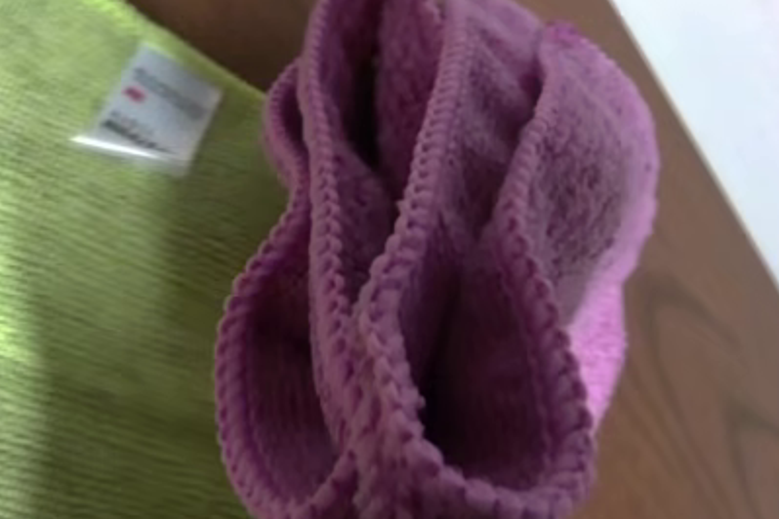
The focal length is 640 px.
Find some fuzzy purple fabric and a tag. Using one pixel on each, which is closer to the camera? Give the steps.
Fuzzy purple fabric: pixel (403, 473), depth ≈ 6.3 cm
Tag: pixel (151, 123), depth ≈ 18.9 cm
Compare the depths: 6.3 < 18.9
Closer: fuzzy purple fabric
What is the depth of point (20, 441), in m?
0.166
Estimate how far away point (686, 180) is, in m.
0.362
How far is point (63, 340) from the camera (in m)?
0.173
